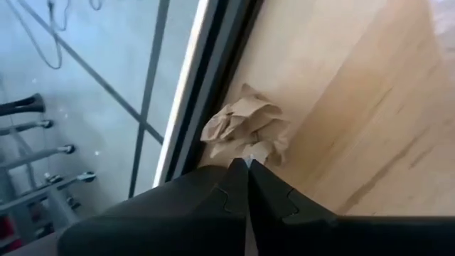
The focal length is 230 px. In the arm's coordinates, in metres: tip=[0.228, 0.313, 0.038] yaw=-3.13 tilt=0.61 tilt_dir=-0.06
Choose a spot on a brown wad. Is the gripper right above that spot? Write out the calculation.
Brown wad: pixel (244, 128)
Going straight down, the gripper lands at: (275, 151)
Error right in the image ~ -0.016 m
Error up in the image ~ 0.013 m
Image right, in the arm's axes = (cos(yaw), sin(yaw)) = (cos(-3.13), sin(-3.13)) = (-1.000, -0.012)
Image up, in the arm's axes = (-sin(yaw), cos(yaw)) = (0.012, -1.000)
Move = error right * image right + error up * image up = -0.016 * (-1.000, -0.012) + 0.013 * (0.012, -1.000) = (0.016, -0.013) m
New position = tip + move = (0.228, 0.313) + (0.016, -0.013) = (0.244, 0.300) m
Length of the move = sqrt(0.016**2 + (-0.013)**2) = 0.021 m
Lined up (within 0.02 m)? 0.021 >= 0.02, so no
